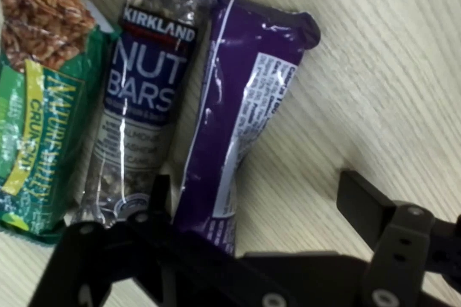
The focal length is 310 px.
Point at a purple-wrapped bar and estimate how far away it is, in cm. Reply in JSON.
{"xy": [218, 119], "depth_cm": 12.9}
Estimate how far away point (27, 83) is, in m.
0.13
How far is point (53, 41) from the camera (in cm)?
12.0
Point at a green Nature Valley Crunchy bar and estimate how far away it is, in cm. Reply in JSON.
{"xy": [43, 140], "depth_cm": 13.5}
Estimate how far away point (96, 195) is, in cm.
14.9
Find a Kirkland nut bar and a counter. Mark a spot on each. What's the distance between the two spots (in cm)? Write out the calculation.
Kirkland nut bar: at (138, 115), depth ~ 13.4 cm
Counter: at (381, 106), depth ~ 14.6 cm
Offset in the image plane ~ 11.1 cm
Depth offset = 14.6 - 13.4 = 1.2 cm
Distance = sqrt(offset in the image plane**2 + depth offset**2) = sqrt(11.1**2 + 1.2**2) = 11.2 cm
